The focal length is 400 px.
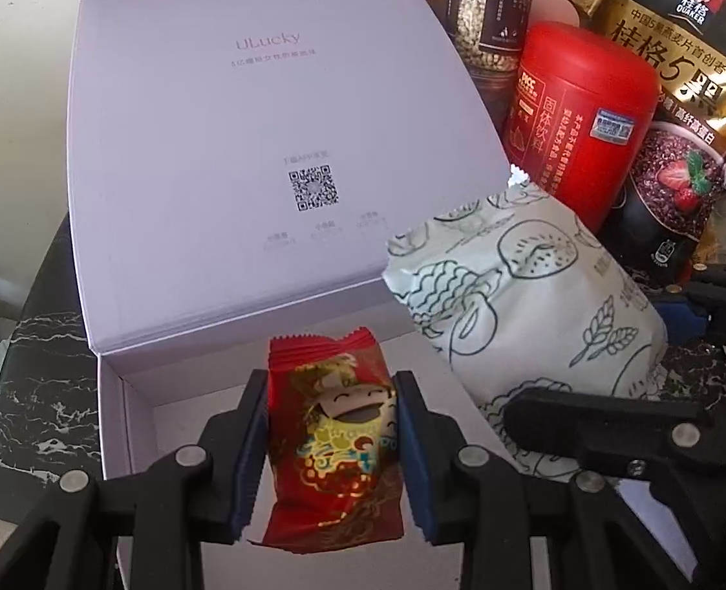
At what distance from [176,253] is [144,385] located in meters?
0.068

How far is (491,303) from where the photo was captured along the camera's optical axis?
3.76 inches

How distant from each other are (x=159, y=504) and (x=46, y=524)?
0.025m

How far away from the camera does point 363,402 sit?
106 mm

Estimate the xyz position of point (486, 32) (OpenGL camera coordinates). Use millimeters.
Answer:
(83, 166, -206)

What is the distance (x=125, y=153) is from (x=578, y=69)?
9.72 inches

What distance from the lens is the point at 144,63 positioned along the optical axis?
0.514 ft

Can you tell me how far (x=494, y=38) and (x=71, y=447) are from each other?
35.4cm

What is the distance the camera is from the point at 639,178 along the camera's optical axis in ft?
0.818

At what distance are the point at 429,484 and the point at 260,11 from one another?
233 millimetres

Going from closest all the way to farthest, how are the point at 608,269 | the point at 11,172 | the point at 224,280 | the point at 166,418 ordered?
the point at 608,269
the point at 224,280
the point at 166,418
the point at 11,172

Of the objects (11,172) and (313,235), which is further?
(11,172)

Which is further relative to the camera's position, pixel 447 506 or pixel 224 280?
pixel 224 280

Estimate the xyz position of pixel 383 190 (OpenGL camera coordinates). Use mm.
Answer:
(10, 48, -178)

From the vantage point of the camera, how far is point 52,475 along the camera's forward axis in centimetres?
15.0

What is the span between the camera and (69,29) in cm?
25.4

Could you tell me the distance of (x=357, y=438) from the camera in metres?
0.100

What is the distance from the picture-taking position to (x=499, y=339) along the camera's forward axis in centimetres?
9.5

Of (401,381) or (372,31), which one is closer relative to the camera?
(401,381)

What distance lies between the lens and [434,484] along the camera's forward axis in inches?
2.97

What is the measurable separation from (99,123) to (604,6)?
413mm

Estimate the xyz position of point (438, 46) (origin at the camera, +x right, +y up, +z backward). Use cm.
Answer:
(4.8, 14.6, -20.0)

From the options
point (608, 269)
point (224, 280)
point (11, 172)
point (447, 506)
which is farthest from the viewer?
point (11, 172)
